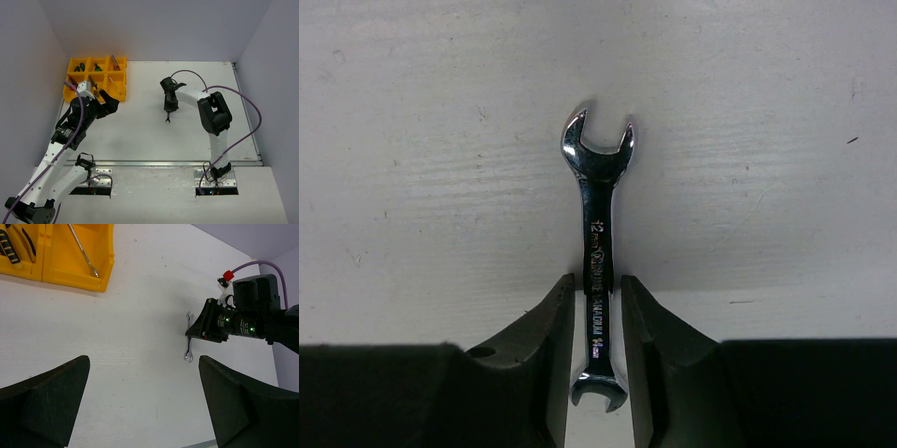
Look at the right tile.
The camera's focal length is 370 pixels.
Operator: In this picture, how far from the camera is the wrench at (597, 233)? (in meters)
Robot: Approximately 0.132 m.
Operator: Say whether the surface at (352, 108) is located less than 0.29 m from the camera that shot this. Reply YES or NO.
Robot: YES.
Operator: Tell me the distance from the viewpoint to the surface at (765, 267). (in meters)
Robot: Approximately 0.142 m.
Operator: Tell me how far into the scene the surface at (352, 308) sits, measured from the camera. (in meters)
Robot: Approximately 0.159 m.
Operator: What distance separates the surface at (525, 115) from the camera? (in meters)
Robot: Approximately 0.116 m.
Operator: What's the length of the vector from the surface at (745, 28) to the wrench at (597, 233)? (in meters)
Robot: Approximately 0.078 m.
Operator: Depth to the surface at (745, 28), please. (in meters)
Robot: Approximately 0.102 m.
